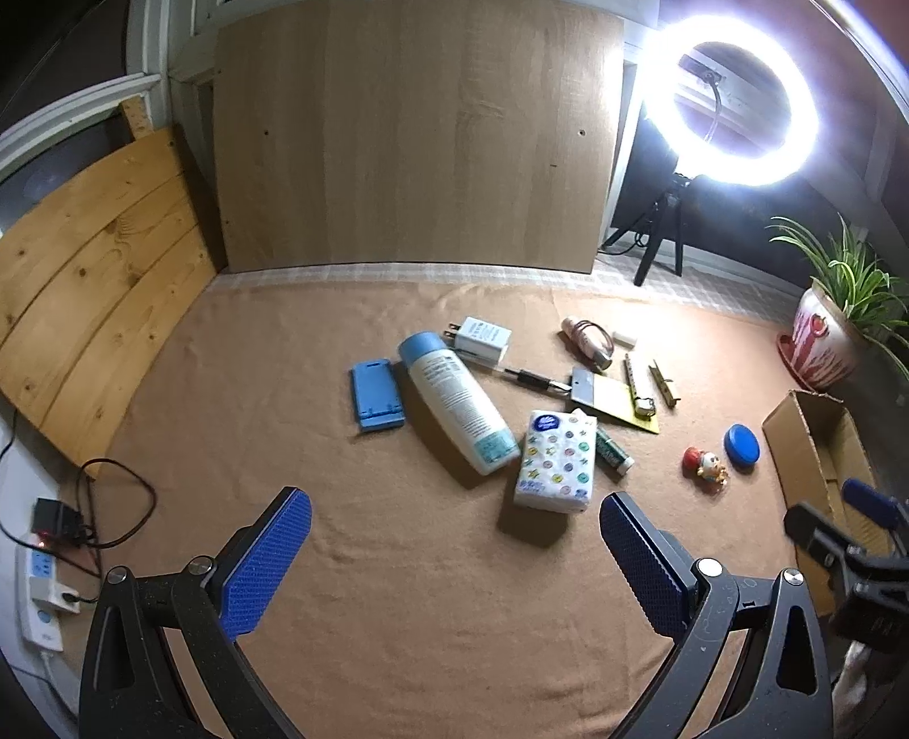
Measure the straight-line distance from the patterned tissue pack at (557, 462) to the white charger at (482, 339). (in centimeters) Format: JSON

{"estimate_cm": 14.7}

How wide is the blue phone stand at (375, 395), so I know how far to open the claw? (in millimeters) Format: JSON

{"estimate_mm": 43}

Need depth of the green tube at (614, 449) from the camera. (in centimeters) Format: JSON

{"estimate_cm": 28.1}

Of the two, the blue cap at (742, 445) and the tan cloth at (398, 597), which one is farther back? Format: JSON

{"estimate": "blue cap"}

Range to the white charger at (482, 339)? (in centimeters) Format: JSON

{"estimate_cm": 34.3}

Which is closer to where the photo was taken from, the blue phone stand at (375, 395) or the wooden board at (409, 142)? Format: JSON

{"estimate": "blue phone stand"}

